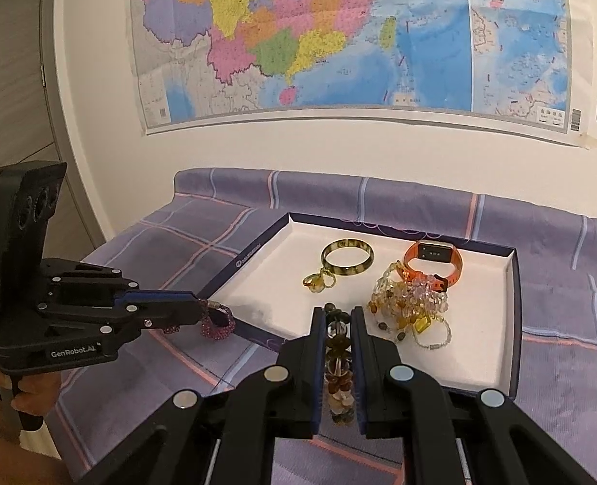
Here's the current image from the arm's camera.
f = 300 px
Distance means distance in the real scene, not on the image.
The estimated distance from point <323, 161> to point <391, 416> is 0.45 meters.
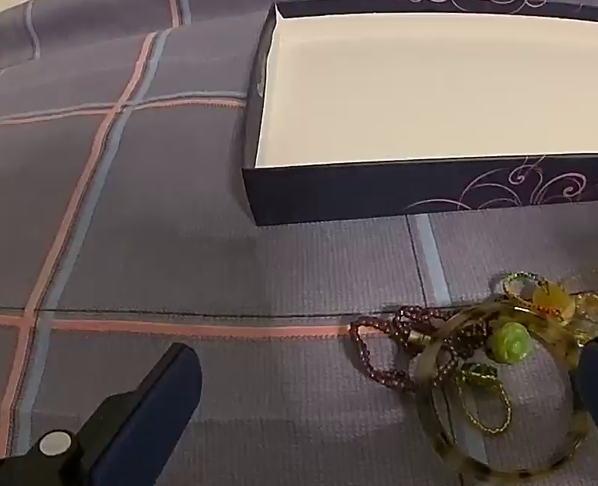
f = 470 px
The estimated distance from point <449, 449> to point <342, 269> is 0.08 meters.
